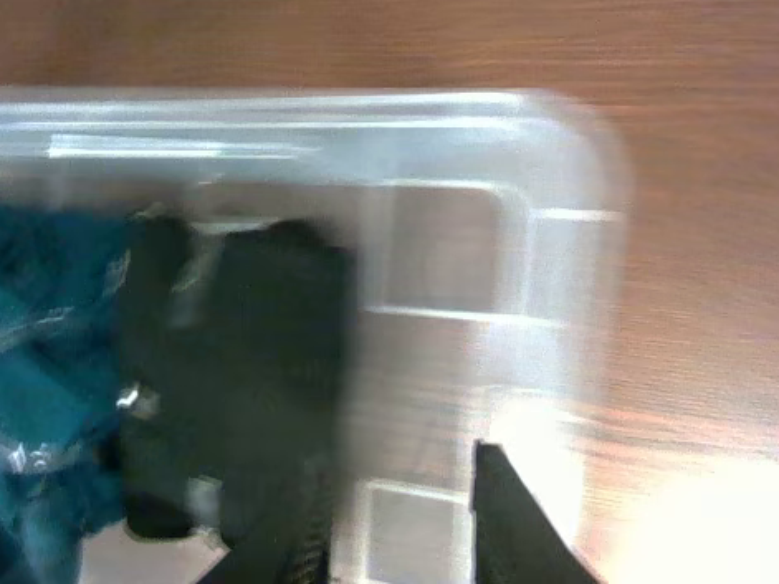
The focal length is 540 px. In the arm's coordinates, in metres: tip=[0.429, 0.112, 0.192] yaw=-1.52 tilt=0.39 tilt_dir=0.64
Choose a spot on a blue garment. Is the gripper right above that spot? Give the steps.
Blue garment: pixel (14, 267)
Where the gripper would land: (463, 310)
Gap right in the image ≈ -0.223 m
Gap up in the image ≈ 0.023 m
Image right, in the arm's axes = (cos(yaw), sin(yaw)) = (cos(-1.52), sin(-1.52)) = (0.051, -0.999)
Image up, in the arm's axes = (-sin(yaw), cos(yaw)) = (0.999, 0.051)
Move = gap right · image right + gap up · image up = -0.223 · (0.051, -0.999) + 0.023 · (0.999, 0.051) = (0.012, 0.224) m
Target = tip + move = (0.429, 0.112) + (0.012, 0.224) = (0.441, 0.336) m
Distance to move = √(0.012² + 0.224²) = 0.224 m
Lined up (within 0.02 m)? 0.224 ≥ 0.02, so no
